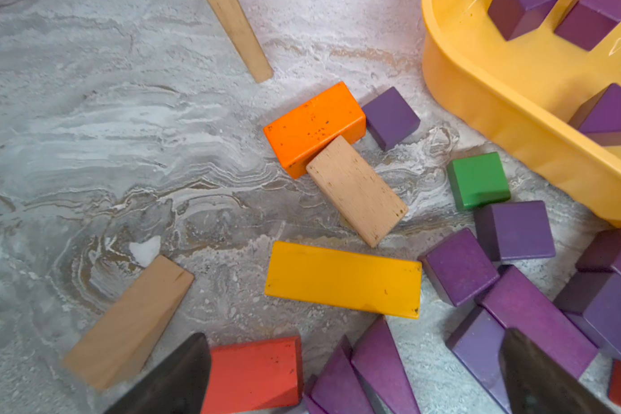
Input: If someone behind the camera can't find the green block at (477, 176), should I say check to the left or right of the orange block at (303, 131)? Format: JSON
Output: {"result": "right"}
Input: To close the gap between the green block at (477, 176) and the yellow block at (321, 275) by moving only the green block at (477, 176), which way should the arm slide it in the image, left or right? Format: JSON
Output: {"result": "left"}
